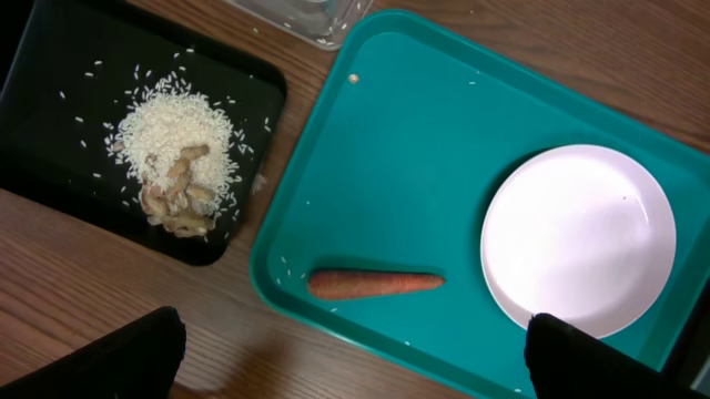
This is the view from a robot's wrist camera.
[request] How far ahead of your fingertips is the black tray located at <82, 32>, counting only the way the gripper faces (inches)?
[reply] 11.6 inches
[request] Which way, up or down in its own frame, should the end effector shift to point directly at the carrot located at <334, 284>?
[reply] down
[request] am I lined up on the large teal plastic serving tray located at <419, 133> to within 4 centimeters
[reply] no
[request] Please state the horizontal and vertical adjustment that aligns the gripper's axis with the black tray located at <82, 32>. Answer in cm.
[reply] 25.4 centimeters left, 6.7 centimeters up
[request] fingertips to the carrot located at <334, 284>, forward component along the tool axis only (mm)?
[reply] 192 millimeters
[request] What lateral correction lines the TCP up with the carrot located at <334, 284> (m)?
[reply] 0.019 meters left
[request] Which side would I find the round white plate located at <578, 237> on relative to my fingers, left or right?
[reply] right
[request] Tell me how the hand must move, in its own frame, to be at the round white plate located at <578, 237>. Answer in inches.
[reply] 8.6 inches right, 4.6 inches down, 9.1 inches forward
